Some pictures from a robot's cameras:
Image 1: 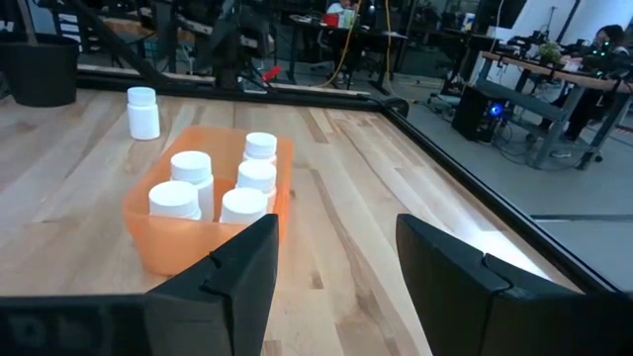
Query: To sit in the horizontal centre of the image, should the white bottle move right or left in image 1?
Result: Right.
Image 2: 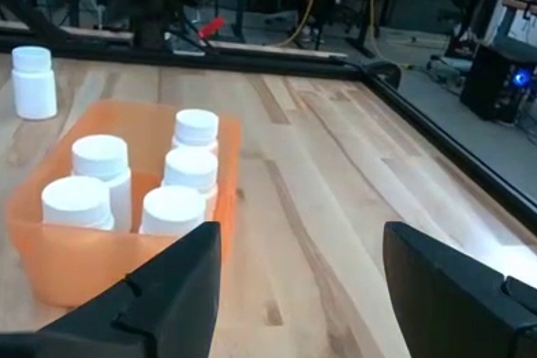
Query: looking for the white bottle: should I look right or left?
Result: Left.
